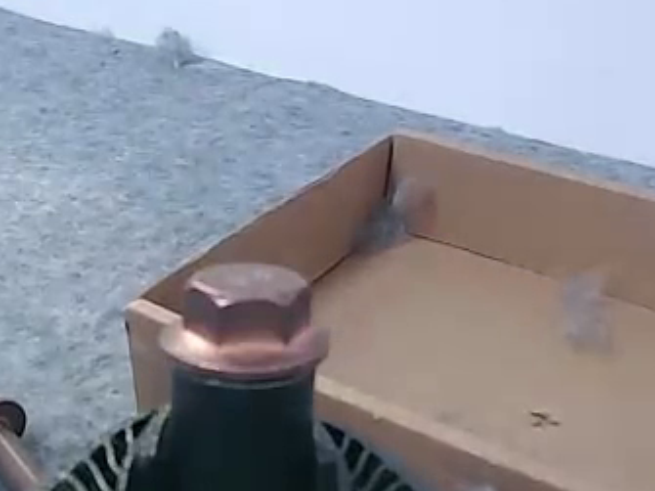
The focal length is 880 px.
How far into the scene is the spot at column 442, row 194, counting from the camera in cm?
The depth of the spot at column 442, row 194 is 34.0 cm.
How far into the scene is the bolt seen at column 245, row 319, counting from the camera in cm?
The depth of the bolt seen at column 245, row 319 is 10.6 cm.
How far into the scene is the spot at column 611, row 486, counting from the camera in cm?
The depth of the spot at column 611, row 486 is 23.4 cm.
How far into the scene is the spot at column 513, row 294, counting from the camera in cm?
The depth of the spot at column 513, row 294 is 31.5 cm.
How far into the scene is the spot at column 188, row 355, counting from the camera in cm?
The depth of the spot at column 188, row 355 is 10.8 cm.
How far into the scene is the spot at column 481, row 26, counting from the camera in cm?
The depth of the spot at column 481, row 26 is 43.3 cm.
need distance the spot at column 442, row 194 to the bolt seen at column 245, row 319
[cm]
A straight line from the spot at column 442, row 194 to the bolt seen at column 245, row 319 would be 24.2 cm long.
